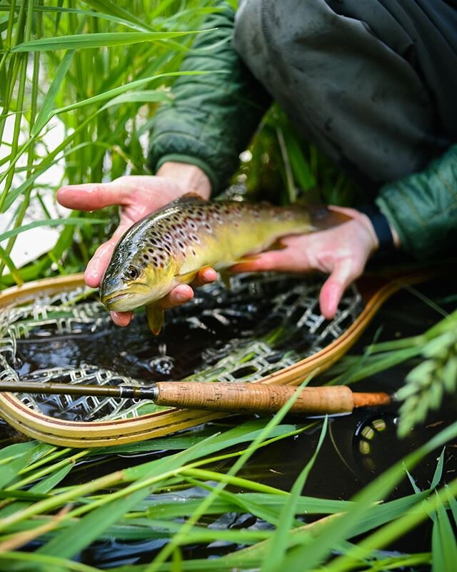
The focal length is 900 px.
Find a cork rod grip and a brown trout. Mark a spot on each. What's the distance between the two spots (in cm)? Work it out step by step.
Cork rod grip: pixel (254, 397), depth ≈ 76.9 cm
Brown trout: pixel (194, 247), depth ≈ 85.3 cm
Gap across the image ≈ 14.2 cm
Depth gap = 85.3 - 76.9 = 8.4 cm
Distance = √(gap across the image² + depth gap²) = √(14.2² + 8.4²) = 16.5 cm
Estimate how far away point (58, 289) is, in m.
0.953
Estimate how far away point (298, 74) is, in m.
0.949
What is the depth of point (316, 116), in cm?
99.5
